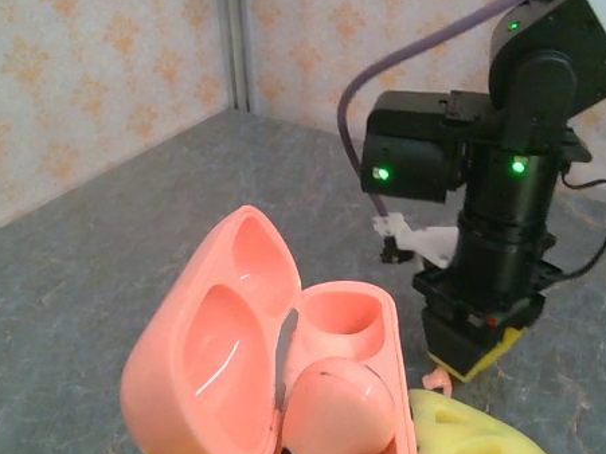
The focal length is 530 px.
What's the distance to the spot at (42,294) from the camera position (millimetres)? About 527 millimetres.
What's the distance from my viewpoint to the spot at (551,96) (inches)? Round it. About 11 inches.
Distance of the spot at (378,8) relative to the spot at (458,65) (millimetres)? About 139 millimetres.
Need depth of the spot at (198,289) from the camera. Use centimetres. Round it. About 7 centimetres.
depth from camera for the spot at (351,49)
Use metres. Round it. About 0.79 metres.
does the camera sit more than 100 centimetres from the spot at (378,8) No.
